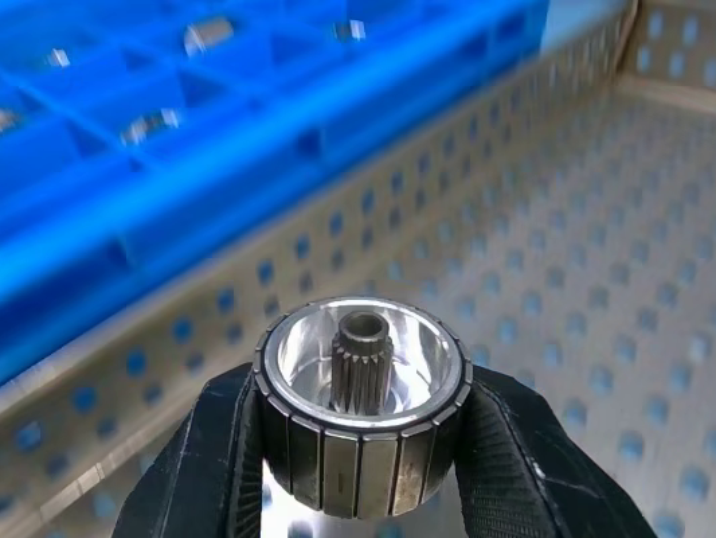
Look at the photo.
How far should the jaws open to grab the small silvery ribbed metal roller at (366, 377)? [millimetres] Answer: 30 mm
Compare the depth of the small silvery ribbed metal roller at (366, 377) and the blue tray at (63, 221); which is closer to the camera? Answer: the small silvery ribbed metal roller
